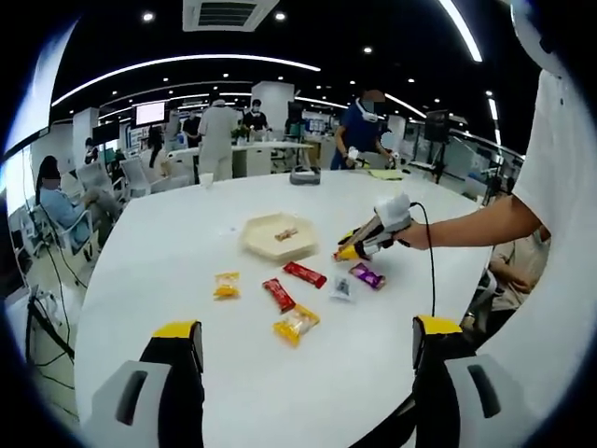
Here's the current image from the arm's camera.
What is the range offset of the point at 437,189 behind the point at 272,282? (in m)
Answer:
approximately 0.99 metres
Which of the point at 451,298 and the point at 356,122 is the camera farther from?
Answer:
the point at 356,122
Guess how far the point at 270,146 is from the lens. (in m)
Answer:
approximately 2.85 metres
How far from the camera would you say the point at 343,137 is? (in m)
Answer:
approximately 1.58 metres
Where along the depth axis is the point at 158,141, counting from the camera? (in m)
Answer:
approximately 1.69 metres
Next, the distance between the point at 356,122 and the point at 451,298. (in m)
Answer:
approximately 1.54 metres
